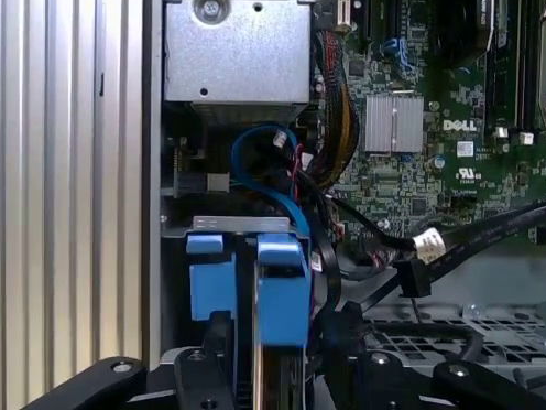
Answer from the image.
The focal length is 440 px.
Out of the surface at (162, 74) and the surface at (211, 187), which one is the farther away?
I'd go with the surface at (211, 187).
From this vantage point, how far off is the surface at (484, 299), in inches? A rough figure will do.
About 14 inches from the camera.
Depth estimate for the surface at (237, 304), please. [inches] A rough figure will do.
Roughly 8 inches.
